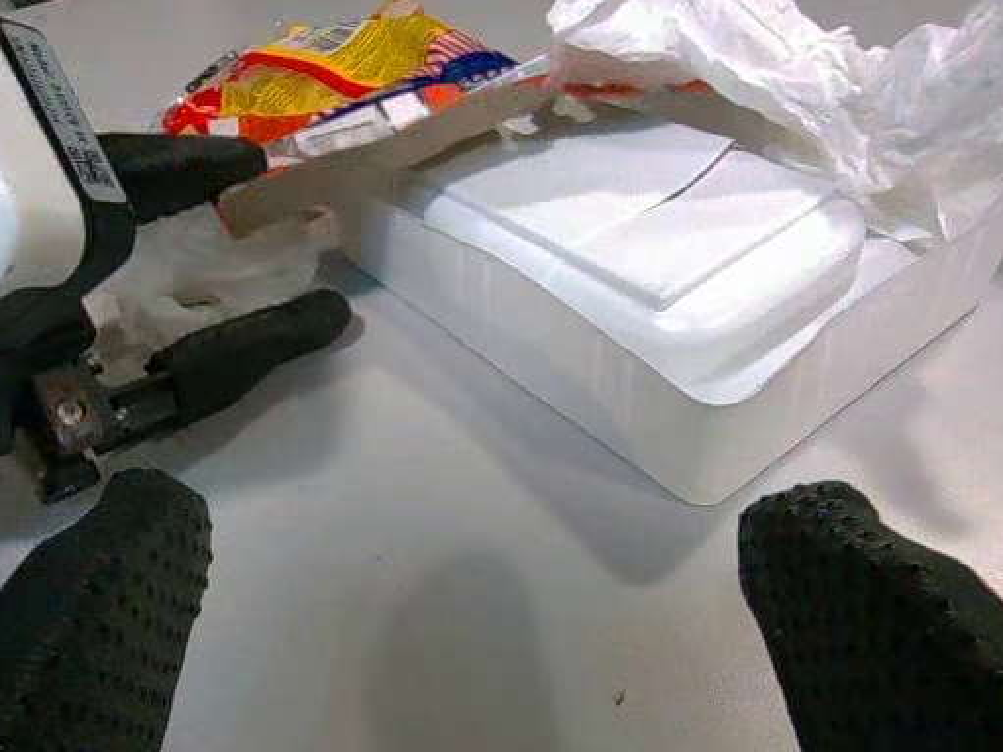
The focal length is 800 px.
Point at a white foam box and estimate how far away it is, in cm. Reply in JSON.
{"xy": [695, 305], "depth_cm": 15.3}
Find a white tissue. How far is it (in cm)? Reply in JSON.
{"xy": [931, 128], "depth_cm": 15.8}
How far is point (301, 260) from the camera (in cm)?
22.9
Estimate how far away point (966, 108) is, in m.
0.152
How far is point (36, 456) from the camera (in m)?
0.196
